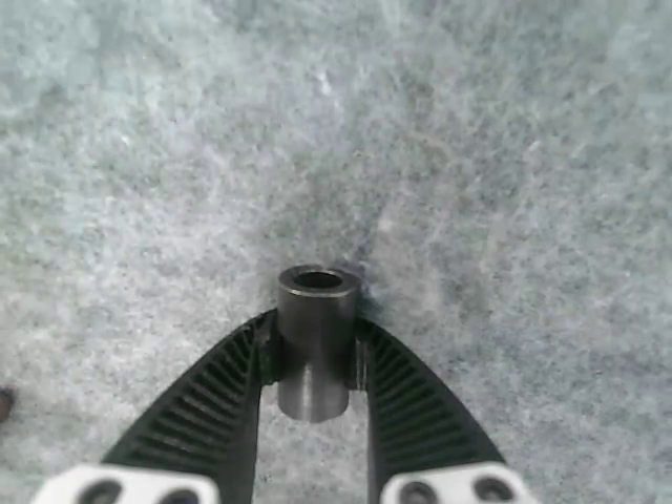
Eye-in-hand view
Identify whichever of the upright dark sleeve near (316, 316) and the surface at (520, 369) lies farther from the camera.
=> surface at (520, 369)
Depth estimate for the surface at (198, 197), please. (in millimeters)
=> 117
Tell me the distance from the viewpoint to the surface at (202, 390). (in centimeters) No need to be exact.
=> 10
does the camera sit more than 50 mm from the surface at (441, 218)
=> Yes.
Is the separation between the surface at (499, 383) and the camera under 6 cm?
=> No.
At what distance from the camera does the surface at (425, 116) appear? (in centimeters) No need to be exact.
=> 11
